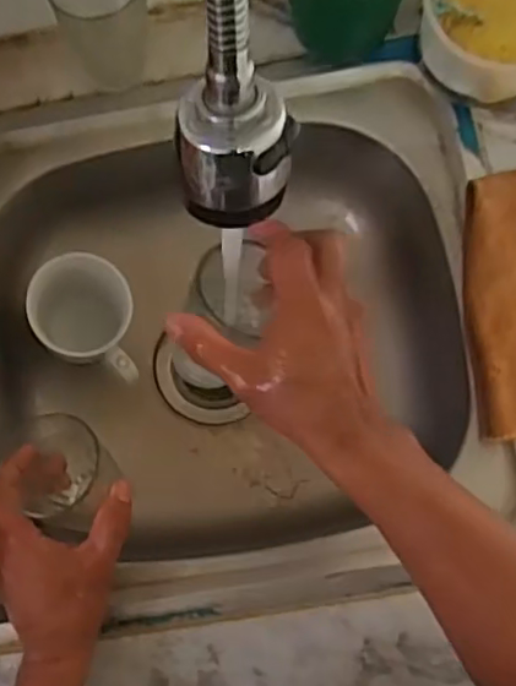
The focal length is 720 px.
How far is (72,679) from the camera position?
0.412 meters

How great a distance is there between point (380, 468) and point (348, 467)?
16 millimetres

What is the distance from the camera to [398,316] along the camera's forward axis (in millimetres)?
620

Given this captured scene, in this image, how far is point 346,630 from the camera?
48.4 cm

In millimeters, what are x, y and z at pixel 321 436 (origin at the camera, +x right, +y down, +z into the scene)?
(33, 52, 393)

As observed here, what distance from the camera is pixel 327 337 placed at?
15.52 inches

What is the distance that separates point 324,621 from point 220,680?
0.269 ft

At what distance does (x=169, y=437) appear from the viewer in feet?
2.063

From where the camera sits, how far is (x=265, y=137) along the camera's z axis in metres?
0.299

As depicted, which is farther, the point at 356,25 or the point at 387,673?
the point at 356,25

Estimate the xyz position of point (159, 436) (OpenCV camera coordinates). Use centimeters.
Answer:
(-8.8, 8.4, 62.7)

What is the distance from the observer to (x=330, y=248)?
42.6cm

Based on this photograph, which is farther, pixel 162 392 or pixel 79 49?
pixel 162 392

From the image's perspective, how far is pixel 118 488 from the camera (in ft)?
1.465

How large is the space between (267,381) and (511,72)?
0.988 feet

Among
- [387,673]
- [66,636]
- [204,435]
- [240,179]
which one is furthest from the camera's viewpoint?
[204,435]

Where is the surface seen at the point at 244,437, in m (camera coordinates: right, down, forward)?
(-0.013, 0.085, 0.627)

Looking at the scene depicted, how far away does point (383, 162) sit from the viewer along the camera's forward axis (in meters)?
0.587

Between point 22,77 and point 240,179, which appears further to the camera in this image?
point 22,77

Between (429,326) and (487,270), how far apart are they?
8.9cm

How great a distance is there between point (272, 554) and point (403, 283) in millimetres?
258

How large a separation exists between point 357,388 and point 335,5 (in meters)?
0.284

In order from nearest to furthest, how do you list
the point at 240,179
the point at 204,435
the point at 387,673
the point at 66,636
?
1. the point at 240,179
2. the point at 66,636
3. the point at 387,673
4. the point at 204,435
